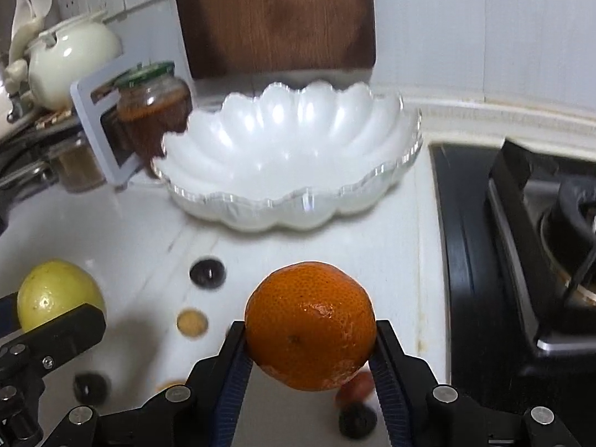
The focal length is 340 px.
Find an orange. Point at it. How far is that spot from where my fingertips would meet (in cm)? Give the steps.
Where the fingertips would meet: pixel (312, 330), depth ~ 12.9 cm
Orange: pixel (310, 322), depth ~ 9.7 cm
Ahead = object depth - fingertip depth = 9.7 - 12.9 = -3.2 cm
Right of the fingertips ~ -0.1 cm
Down from the fingertips ~ -1.2 cm
Straight-line distance = sqrt(ahead**2 + right**2 + down**2) = sqrt((-3.2)**2 + (-0.1)**2 + (-1.2)**2) = 3.4 cm
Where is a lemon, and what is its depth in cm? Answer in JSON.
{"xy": [55, 287], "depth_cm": 11.7}
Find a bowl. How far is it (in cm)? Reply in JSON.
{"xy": [285, 157], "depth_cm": 40.4}
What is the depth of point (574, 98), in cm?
35.4
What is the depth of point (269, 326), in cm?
10.1
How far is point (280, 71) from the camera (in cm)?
41.5
